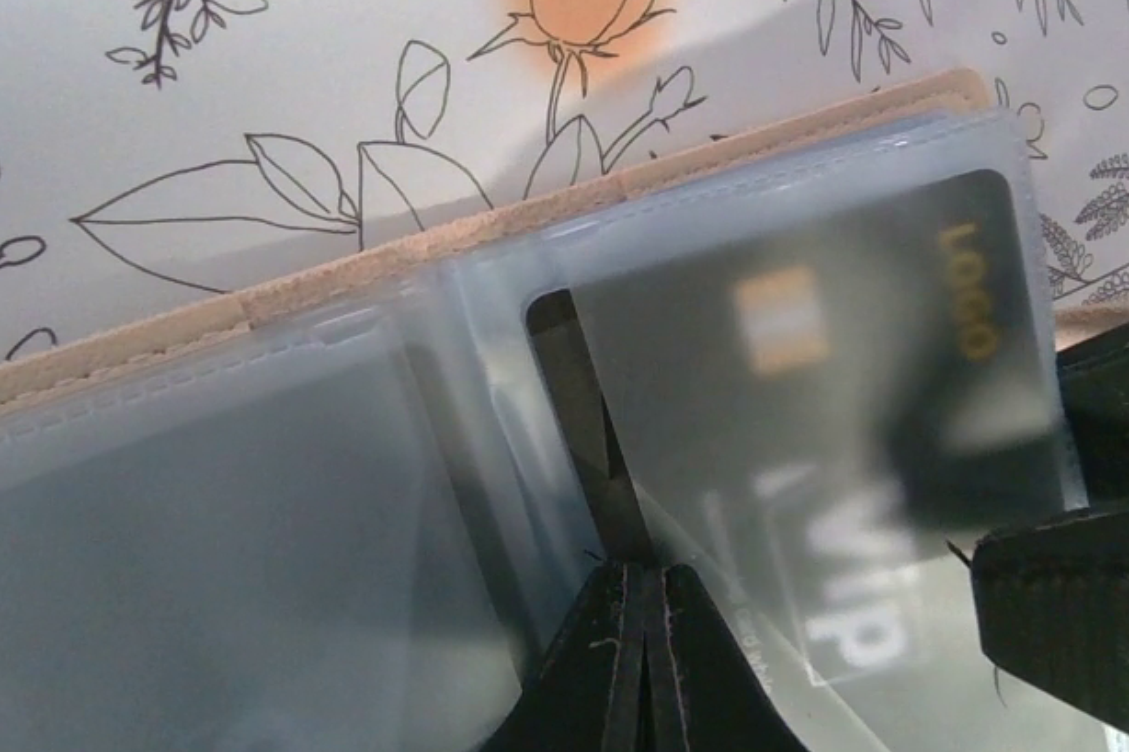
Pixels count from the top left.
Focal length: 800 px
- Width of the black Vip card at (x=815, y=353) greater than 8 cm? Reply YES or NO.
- NO
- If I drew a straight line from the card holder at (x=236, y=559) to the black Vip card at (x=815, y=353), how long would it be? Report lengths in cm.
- 6.5 cm or so.
